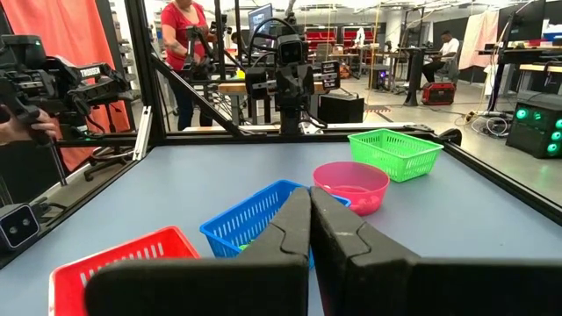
range to point (x=532, y=154) (centimetres) = 273.7
point (x=110, y=186) ↔ point (x=540, y=15) distance (centimetres) = 422.0
farthest of point (x=540, y=15) and point (x=97, y=188) = point (x=540, y=15)
camera-to-point (x=110, y=186) distance (centimetres) = 54.7
point (x=465, y=96) depth value (centimetres) = 417.2
